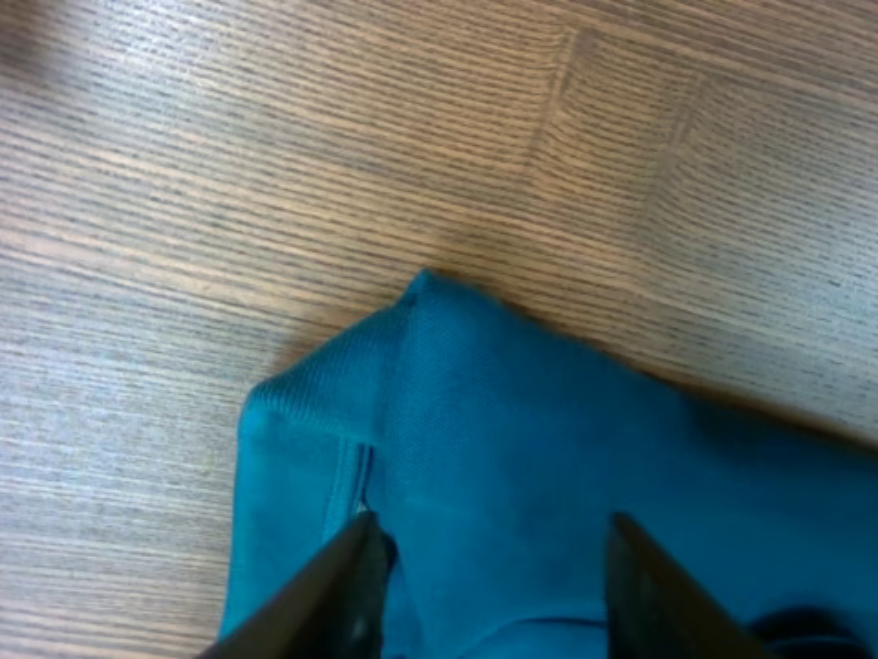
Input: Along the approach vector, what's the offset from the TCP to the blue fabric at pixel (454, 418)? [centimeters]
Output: approx. 6.3 cm
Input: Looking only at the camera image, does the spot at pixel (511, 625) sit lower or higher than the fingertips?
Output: lower
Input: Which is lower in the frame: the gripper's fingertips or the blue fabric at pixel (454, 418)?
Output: the gripper's fingertips
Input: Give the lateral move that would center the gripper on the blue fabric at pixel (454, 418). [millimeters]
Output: 11 mm left
